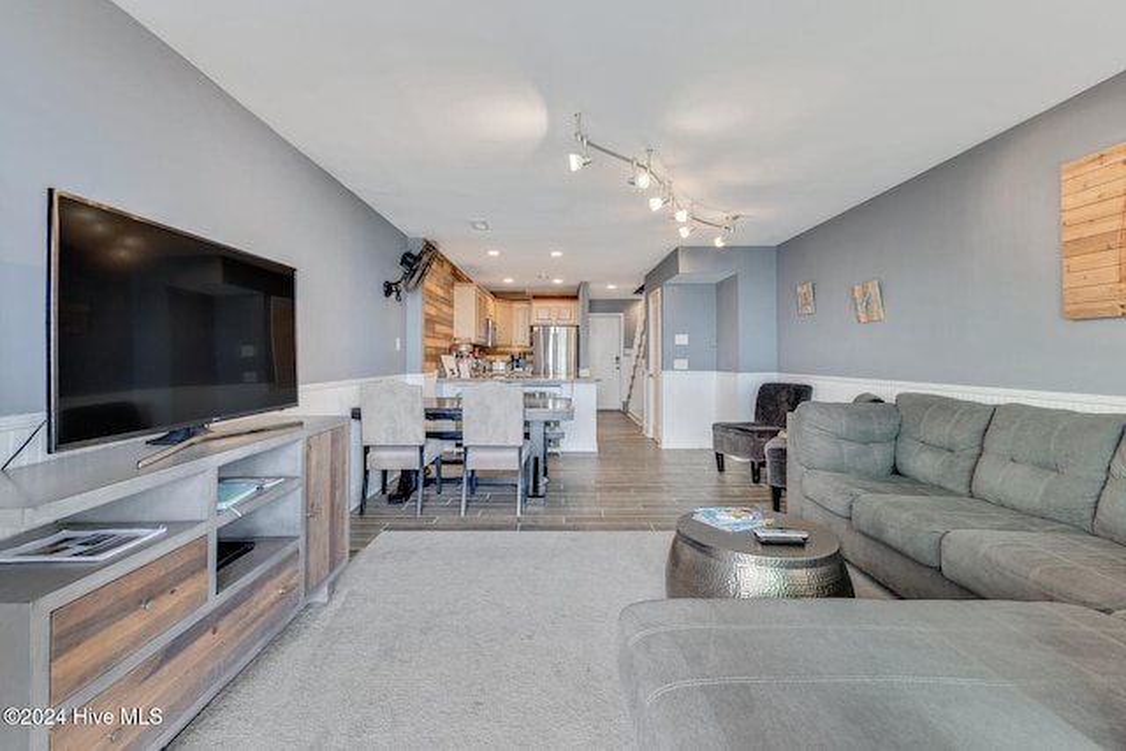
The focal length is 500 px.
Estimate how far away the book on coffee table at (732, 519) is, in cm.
209.0
